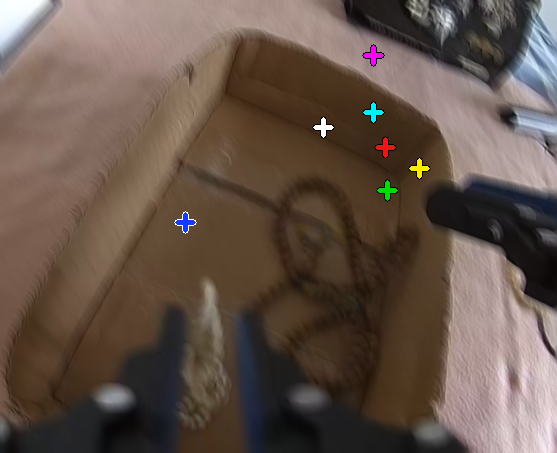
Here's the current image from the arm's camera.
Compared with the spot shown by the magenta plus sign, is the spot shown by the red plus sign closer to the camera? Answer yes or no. Yes
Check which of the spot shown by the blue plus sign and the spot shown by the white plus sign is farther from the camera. The spot shown by the white plus sign
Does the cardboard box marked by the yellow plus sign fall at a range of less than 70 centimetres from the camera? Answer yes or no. Yes
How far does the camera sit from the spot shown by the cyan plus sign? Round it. 28 centimetres
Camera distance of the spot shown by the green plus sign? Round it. 30 centimetres
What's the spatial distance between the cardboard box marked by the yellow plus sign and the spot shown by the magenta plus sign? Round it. 19 centimetres
